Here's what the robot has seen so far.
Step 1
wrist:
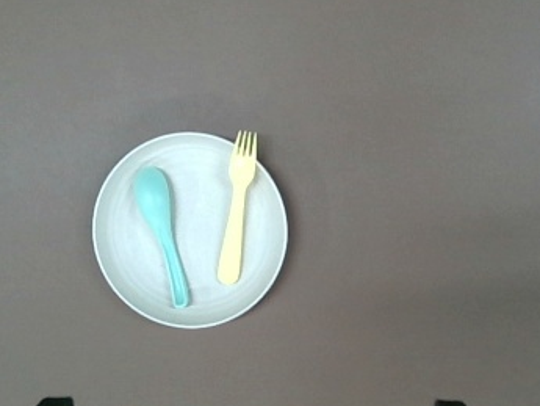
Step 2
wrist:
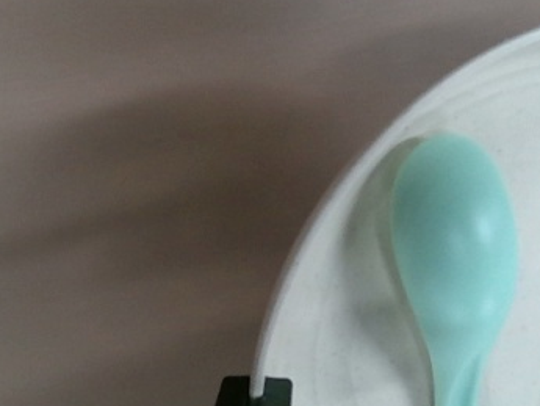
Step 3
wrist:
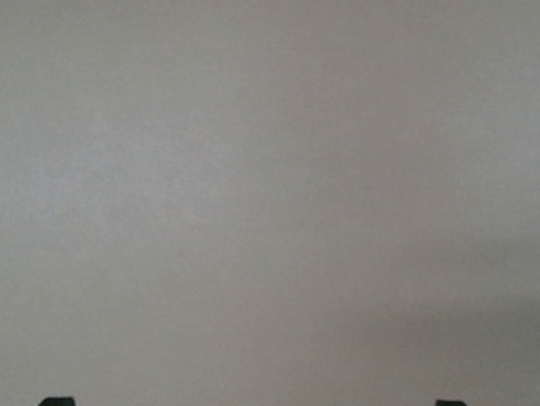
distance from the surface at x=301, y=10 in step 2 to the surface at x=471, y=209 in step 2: 138 mm.
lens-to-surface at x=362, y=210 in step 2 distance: 162 mm.
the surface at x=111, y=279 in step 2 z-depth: 255 mm.
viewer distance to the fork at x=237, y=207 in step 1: 615 mm.
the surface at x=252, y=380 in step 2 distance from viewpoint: 151 mm.
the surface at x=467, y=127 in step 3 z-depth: 597 mm.
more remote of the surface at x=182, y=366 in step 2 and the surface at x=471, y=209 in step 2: The surface at x=182, y=366 in step 2.
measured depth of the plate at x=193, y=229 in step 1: 636 mm.
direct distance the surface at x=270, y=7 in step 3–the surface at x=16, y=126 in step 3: 283 mm.
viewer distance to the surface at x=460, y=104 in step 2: 162 mm.
